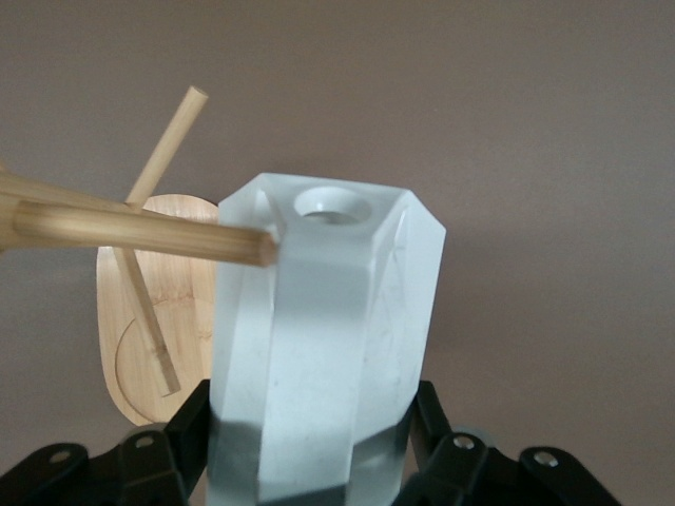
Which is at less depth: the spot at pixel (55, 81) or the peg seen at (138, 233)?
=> the peg seen at (138, 233)
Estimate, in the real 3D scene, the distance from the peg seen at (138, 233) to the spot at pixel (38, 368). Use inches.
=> approximately 13.4 inches
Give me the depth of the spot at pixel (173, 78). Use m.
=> approximately 0.363 meters
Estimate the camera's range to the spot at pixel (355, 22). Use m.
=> approximately 0.391 meters
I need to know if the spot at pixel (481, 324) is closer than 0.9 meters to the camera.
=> yes
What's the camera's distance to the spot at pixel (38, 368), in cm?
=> approximately 35.3 centimeters
